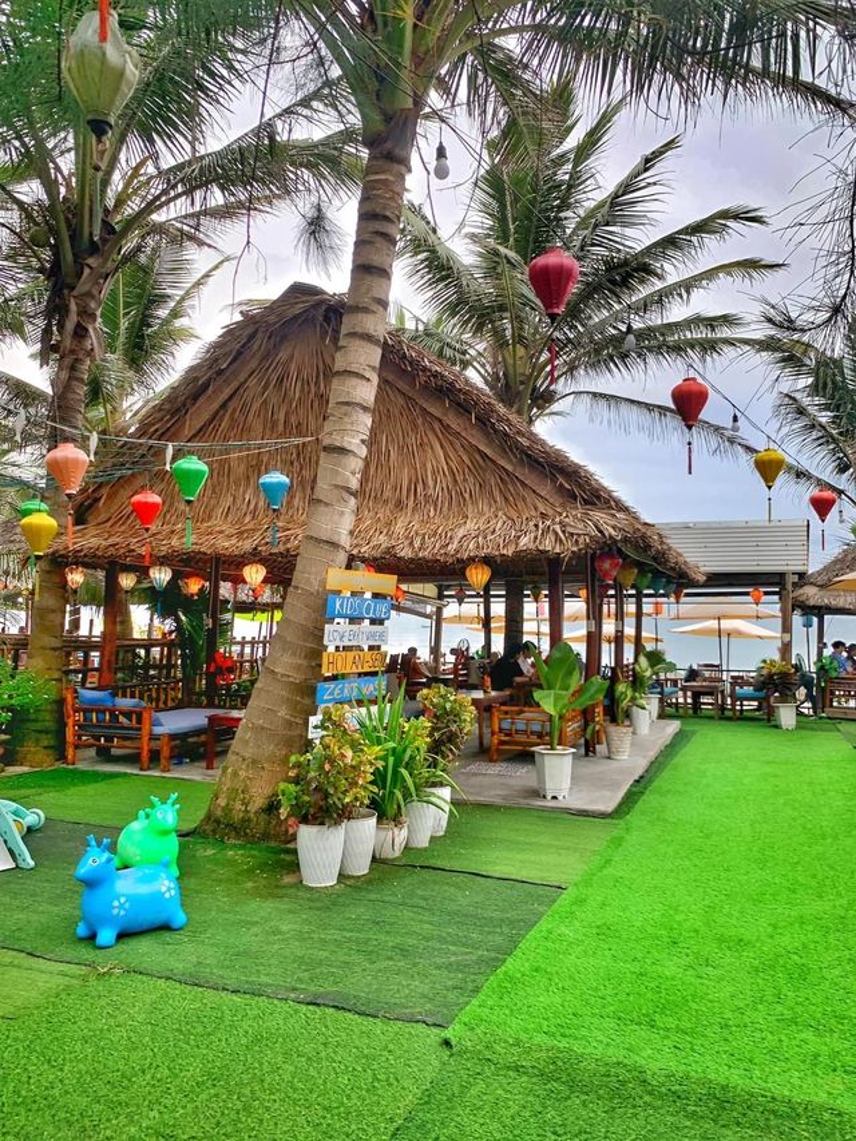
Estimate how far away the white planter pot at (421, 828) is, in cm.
559.8
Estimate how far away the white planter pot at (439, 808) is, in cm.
584.8
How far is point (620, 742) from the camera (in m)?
9.086
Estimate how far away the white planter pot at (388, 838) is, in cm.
528.5
